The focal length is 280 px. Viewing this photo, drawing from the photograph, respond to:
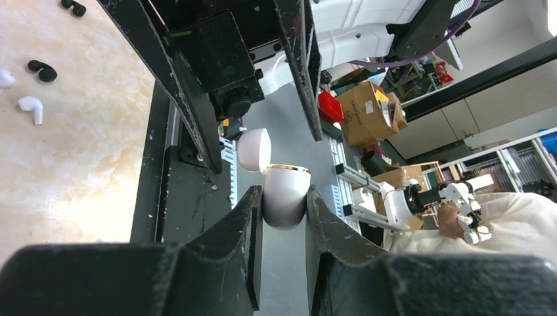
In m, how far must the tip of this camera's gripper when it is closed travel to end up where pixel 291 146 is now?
0.55

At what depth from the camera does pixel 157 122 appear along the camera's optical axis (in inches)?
17.22

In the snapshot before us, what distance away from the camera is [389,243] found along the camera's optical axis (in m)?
1.00

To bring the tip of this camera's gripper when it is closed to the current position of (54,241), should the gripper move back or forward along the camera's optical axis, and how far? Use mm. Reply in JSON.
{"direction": "forward", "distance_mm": 132}

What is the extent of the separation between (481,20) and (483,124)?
5.224ft

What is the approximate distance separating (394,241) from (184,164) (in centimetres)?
83.6

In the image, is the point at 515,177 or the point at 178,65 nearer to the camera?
the point at 178,65

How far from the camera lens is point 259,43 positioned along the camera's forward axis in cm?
20.4

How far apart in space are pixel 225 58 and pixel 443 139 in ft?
16.12

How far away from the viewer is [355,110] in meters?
3.22

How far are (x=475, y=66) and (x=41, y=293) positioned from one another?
208.82 inches

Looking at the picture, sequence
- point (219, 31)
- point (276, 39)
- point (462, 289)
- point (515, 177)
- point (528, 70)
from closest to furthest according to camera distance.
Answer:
point (462, 289) < point (219, 31) < point (276, 39) < point (515, 177) < point (528, 70)

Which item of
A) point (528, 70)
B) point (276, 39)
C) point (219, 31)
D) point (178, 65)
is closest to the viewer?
point (178, 65)

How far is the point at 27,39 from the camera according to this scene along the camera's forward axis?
0.33 m

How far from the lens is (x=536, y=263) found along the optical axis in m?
0.03

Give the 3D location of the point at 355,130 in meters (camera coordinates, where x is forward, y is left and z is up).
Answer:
(3.234, -0.819, 0.311)

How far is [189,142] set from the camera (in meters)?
0.45

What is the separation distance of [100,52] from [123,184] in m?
0.19

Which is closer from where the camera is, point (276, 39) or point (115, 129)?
point (276, 39)

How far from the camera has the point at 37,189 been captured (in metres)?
0.28

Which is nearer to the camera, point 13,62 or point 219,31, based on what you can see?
point 219,31

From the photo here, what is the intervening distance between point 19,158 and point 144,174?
0.429 feet

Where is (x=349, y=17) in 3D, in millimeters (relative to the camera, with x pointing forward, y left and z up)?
(325, -77, 162)

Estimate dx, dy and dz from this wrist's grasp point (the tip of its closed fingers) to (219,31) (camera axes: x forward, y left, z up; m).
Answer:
(0.031, 0.041, 0.100)

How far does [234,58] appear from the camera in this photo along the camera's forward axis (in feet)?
0.65

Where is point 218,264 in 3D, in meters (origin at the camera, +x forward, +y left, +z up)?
(0.049, 0.011, -0.018)

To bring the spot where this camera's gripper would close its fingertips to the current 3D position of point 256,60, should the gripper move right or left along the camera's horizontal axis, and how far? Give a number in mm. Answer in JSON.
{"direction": "left", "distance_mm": 20}
